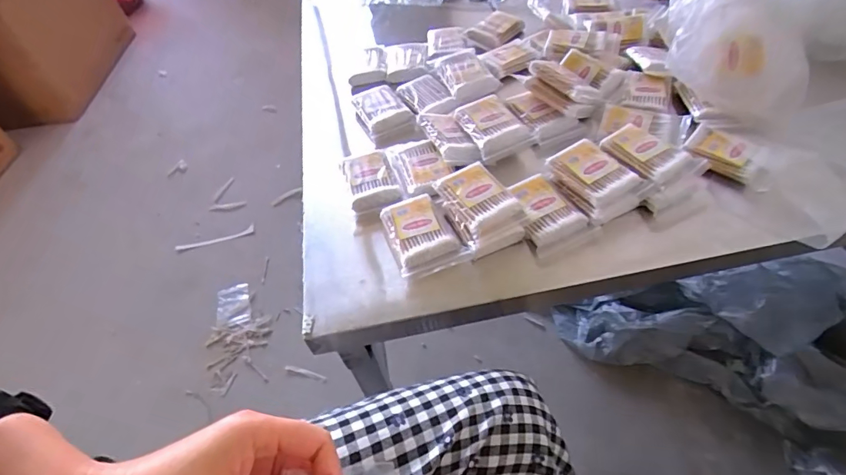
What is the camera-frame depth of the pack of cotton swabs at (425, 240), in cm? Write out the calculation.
Edge pixels: (409, 198), (438, 270)
Physical span across the line of sight ≈ 7.5 cm
Span in pixels = sqrt((438 - 409)^2 + (270 - 198)^2) = 78 px
Focal length ≈ 460 px
Distance = focal length * physical span / span in pixels = 460 * 7.5 / 78 = 44.2 cm
